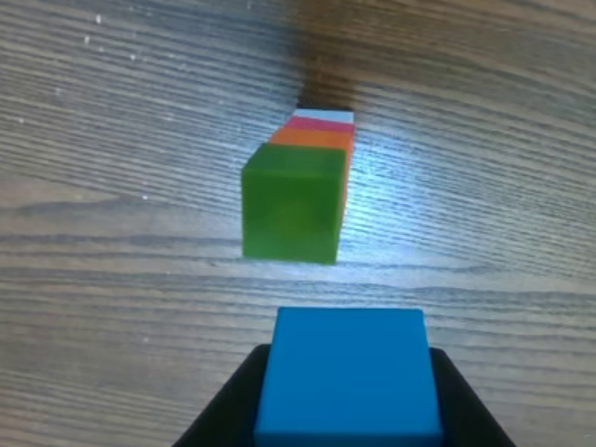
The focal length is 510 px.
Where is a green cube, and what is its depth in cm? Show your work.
Position in the image: (293, 204)
Edge pixels: (241, 199), (342, 207)
Size in pixels = √((342 − 241)² + (207 − 199)²) = 101 px
Actual size ≈ 2.6 cm
Distance = focal length × actual size / size in pixels = 510 × 2.6 / 101 = 13.1 cm
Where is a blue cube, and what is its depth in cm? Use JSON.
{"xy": [347, 397], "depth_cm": 7.4}
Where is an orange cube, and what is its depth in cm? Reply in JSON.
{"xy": [315, 134], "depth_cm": 16.7}
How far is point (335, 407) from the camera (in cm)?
7.2
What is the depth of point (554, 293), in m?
0.254
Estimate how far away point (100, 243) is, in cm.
25.4
